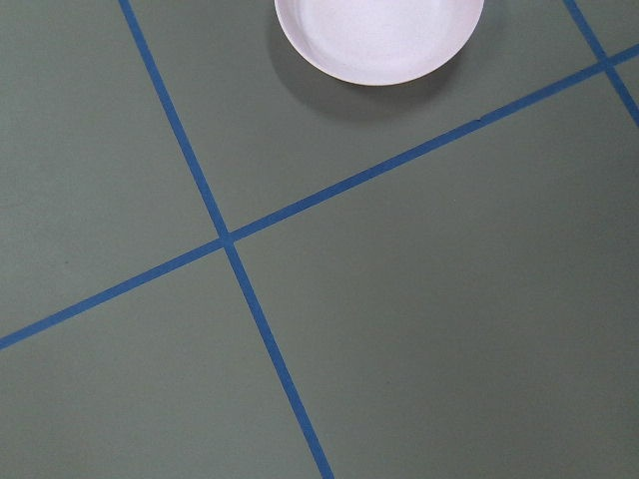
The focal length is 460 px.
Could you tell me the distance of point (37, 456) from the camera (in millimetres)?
436

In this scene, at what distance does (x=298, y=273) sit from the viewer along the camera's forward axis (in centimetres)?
44.3

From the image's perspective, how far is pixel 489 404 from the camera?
419mm

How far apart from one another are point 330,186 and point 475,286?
166 millimetres

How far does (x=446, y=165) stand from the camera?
44.6 centimetres

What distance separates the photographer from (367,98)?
0.458 meters

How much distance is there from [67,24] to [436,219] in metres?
0.433

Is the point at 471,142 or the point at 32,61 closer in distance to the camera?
the point at 471,142

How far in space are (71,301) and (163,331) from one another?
97 millimetres

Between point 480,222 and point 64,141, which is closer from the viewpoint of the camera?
point 480,222

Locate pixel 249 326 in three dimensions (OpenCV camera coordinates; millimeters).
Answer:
(-67, 81, 439)

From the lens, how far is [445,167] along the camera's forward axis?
17.56 inches

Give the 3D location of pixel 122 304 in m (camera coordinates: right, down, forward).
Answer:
(-0.191, 0.061, 0.449)

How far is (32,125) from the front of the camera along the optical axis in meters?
0.476

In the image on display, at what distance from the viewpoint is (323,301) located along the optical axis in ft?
1.437

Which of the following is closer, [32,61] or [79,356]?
[79,356]

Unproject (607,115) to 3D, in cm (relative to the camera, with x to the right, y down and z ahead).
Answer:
(27.6, -12.1, 44.3)

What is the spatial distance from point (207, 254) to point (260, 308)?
74mm

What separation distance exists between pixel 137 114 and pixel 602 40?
0.468m

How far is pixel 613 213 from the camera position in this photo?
43.2 centimetres

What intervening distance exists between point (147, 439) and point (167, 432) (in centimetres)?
2.0
